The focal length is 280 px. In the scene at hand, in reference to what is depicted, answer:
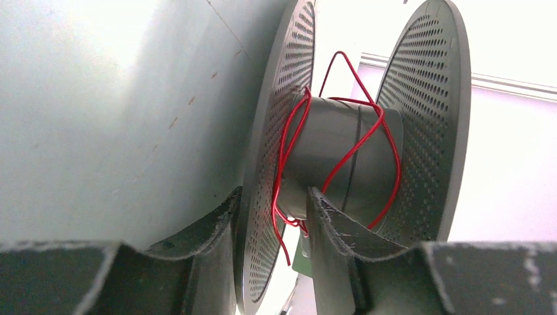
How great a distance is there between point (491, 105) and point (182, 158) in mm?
963

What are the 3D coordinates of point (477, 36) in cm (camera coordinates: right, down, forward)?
(46.8, -29.0, 66.6)

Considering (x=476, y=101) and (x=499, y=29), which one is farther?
(x=476, y=101)

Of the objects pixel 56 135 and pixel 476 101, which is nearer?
pixel 56 135

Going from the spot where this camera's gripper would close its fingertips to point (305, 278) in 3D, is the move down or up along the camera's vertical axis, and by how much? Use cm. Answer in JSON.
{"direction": "down", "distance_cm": 34.8}

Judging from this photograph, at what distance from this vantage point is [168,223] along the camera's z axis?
10.4 cm

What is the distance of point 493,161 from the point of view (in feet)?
2.578

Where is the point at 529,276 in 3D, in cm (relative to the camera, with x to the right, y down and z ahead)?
(2.8, 1.4, 3.2)

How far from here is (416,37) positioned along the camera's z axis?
168 millimetres

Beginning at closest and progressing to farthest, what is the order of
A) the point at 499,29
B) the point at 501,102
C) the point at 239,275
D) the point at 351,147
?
the point at 239,275
the point at 351,147
the point at 499,29
the point at 501,102

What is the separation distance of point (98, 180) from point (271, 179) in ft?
0.283

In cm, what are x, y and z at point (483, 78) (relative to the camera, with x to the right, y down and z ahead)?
(58.3, -22.8, 80.2)

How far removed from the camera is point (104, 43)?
0.199 feet

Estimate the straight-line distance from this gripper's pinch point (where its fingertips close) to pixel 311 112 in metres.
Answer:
0.053

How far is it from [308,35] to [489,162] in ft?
2.788

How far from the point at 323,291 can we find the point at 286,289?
578 millimetres

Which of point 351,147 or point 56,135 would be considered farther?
point 351,147

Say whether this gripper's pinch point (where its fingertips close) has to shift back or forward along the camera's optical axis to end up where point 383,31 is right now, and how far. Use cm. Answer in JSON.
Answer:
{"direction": "forward", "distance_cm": 59.6}

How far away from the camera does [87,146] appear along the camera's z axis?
63mm

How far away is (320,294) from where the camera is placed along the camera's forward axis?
0.094m

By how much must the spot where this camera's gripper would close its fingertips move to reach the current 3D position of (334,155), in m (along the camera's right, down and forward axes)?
(0.032, -0.020, 0.009)

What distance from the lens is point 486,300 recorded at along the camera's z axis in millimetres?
30

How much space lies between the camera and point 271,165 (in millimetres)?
138

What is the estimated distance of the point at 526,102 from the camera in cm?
78.3

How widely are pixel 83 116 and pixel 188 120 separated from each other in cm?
4.0

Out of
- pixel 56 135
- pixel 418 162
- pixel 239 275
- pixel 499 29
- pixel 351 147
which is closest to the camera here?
pixel 56 135

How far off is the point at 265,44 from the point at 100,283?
13.7cm
